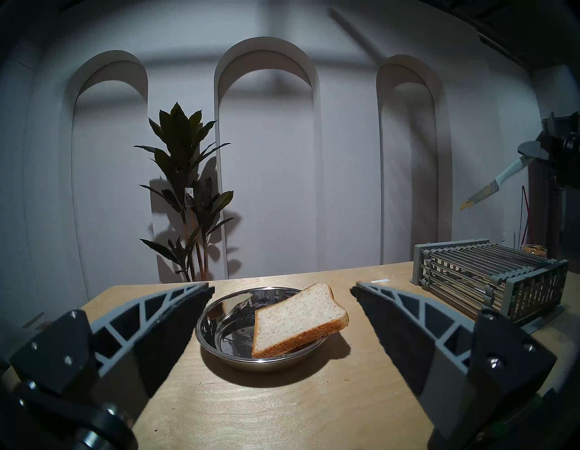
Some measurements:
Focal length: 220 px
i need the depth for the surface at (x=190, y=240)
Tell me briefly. Roughly 1.36 metres from the viewpoint.
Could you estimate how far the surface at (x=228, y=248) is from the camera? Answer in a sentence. It's about 1.84 metres away.
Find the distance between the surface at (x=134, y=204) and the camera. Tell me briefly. Around 1.66 metres.
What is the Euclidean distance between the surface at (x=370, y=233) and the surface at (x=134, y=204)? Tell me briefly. ~1.93 metres
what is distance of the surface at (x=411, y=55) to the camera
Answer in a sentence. It's about 1.72 metres away.
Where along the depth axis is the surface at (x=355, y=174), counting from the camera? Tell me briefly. Close to 1.73 metres.
